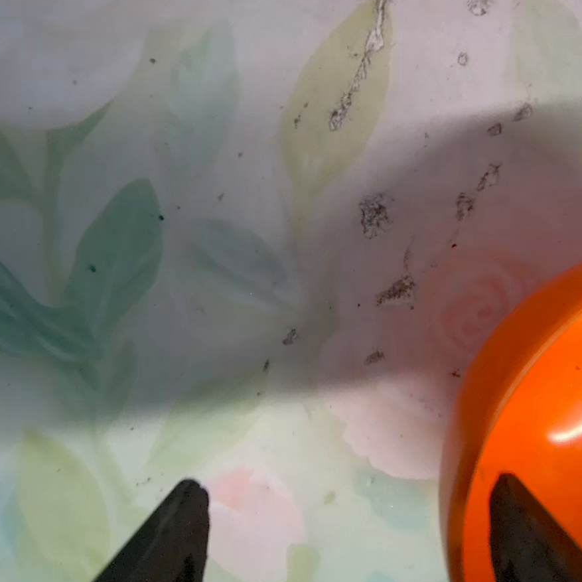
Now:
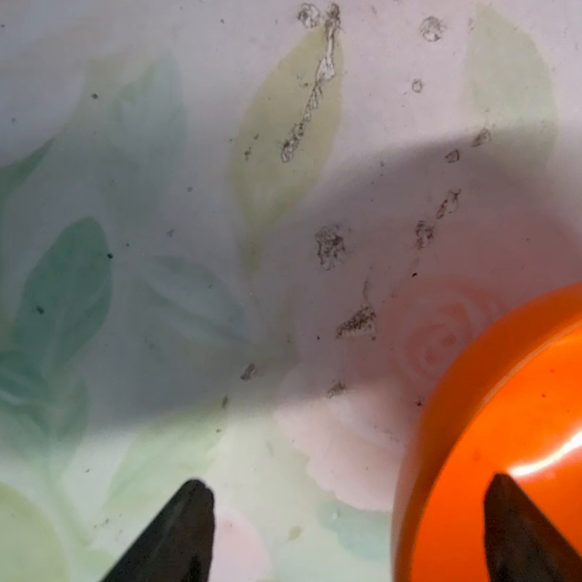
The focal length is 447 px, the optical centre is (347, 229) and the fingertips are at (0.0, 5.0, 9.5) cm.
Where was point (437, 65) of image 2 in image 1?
[483, 39]
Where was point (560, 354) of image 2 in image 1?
out of view
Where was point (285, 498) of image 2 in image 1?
[321, 463]
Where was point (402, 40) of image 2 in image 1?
[450, 13]
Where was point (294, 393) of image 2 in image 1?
[334, 360]
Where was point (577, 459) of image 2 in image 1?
out of view
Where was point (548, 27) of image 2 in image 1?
out of view
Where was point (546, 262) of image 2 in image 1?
out of view
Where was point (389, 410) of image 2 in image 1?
[425, 379]
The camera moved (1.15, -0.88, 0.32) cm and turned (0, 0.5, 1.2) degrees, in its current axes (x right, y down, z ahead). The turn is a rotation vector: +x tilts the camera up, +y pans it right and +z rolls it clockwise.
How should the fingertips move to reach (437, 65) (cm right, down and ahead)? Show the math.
In image 1: (483, 39)
Lens distortion: small
Without the rotation = (483, 39) rotated by (0, -0.5, -1.2) degrees = (475, 37)
Disparity in x = 475 - 437 = 38 px
Pixels from centre = 475 - 347 = 128 px
Depth = (focal length × move right - pixels from centre × move ahead) / disparity = (447 × 1.15 - 128 × 0.32) / 38 = (514.05 - 40.96) / 38 = 473.09 / 38 = 12.4 cm
Right of the camera ≈ 2.5 cm
Down from the camera ≈ -4.3 cm
Offset = (right, down, depth) - fingertips = (2.5, -4.3, 12.4) - (0.0, 5.0, 9.5) = (2.5, -9.3, 2.9) cm
If I closed now, would that point be between the fingertips? no
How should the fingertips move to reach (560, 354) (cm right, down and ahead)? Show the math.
In image 1: out of view, so can't triangulate
Depth by eye ≈ 13.4 cm
Right of the camera ≈ 6.4 cm
Down from the camera ≈ 3.5 cm
Offset = (right, down, depth) - fingertips = (6.4, 3.5, 13.4) - (0.0, 5.0, 9.5) = (6.4, -1.5, 3.9) cm
If I closed now, would that point be between the fingertips? no
